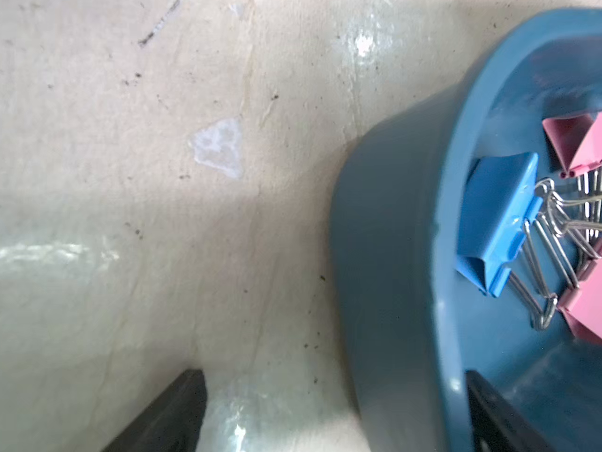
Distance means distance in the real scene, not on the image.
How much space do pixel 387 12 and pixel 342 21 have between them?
0.067 feet

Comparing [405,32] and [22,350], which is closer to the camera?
[22,350]

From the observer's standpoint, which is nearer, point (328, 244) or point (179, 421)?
point (179, 421)

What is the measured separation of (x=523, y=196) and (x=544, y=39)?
2.54 inches

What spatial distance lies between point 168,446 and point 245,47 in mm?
104

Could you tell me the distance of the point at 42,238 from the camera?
8.6 cm

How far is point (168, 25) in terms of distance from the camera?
0.09 meters

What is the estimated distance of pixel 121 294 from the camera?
0.09 meters

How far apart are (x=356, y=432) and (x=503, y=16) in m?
0.18

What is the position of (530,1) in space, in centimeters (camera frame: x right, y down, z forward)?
(11.6, -10.6, 14.0)

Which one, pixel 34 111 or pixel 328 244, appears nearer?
pixel 34 111

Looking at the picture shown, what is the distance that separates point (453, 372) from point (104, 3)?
0.12 meters

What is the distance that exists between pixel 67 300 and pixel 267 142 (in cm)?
6.5

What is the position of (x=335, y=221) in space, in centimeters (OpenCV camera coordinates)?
(1.2, -0.2, 10.5)

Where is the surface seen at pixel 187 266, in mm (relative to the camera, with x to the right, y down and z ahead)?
(-32, 11, 97)

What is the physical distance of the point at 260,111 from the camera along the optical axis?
101 mm

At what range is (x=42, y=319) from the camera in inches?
3.43

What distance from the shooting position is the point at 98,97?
88 mm

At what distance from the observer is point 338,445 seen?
0.12m

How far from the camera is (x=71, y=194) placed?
0.09 metres

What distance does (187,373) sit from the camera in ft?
0.32
